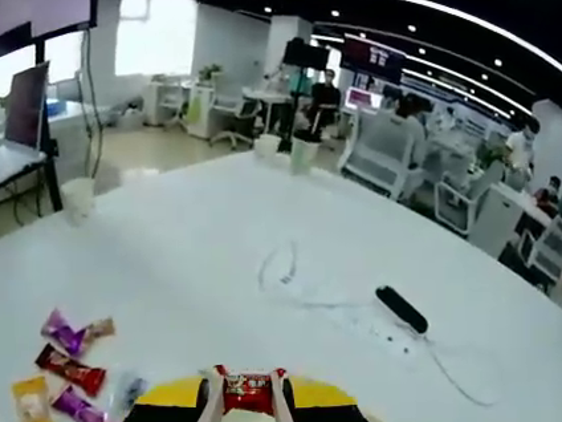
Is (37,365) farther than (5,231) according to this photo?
No

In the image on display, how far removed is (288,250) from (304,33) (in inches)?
249.55

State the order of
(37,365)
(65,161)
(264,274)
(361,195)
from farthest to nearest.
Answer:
(65,161) → (361,195) → (264,274) → (37,365)

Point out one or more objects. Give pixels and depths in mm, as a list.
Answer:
- small red candy (245,385): 105 mm
- paper cup (78,198): 446 mm

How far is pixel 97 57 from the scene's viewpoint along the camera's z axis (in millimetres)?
3296

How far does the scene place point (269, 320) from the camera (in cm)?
37.1

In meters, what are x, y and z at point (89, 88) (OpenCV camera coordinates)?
(-2.900, -2.080, 3.379)

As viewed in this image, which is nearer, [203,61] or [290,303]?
[290,303]

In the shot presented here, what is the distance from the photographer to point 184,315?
1.135ft

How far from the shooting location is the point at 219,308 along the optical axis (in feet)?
1.218

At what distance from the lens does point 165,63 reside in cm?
429.7

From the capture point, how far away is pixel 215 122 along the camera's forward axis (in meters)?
3.714

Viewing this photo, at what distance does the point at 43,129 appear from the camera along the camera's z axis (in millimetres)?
536

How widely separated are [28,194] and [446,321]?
121.74 inches

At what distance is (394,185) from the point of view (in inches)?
70.40

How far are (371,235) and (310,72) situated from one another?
11.871 ft

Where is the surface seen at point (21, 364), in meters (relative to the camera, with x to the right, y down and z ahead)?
(-0.319, 0.181, 0.195)

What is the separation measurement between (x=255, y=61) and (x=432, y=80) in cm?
395.5
